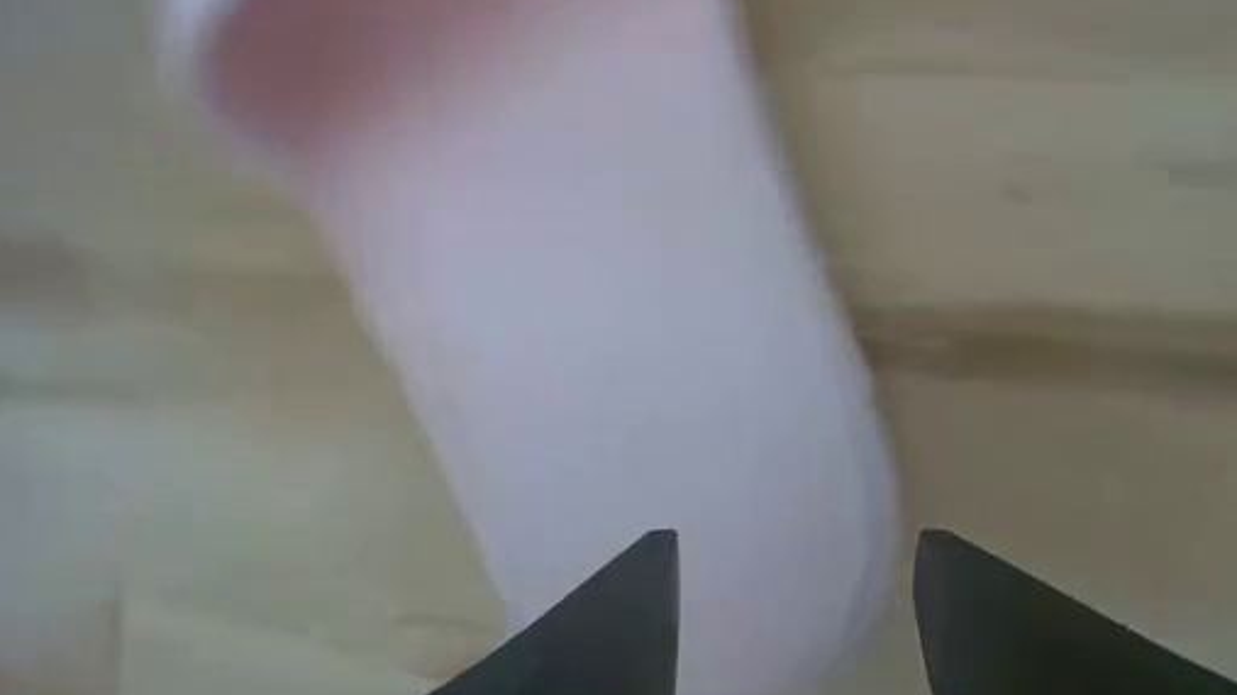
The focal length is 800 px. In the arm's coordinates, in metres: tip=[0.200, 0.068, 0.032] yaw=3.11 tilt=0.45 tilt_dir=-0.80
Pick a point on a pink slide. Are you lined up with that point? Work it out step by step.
Pink slide: pixel (508, 130)
Going straight down, the gripper lands at: (858, 513)
Gap right in the picture: about -0.065 m
Gap up in the picture: about 0.072 m
Picture right, in the arm's axes = (cos(yaw), sin(yaw)) = (cos(3.11), sin(3.11)) = (-1.000, 0.032)
Picture up, in the arm's axes = (-sin(yaw), cos(yaw)) = (-0.032, -1.000)
Move = gap right * picture right + gap up * picture up = -0.065 * (-1.000, 0.032) + 0.072 * (-0.032, -1.000) = (0.063, -0.074) m
New position = tip + move = (0.200, 0.068) + (0.063, -0.074) = (0.263, -0.006) m
Distance to move = sqrt(0.063^2 + (-0.074)^2) = 0.097 m
Lined up (within 0.02 m)? 0.097 >= 0.02, so no
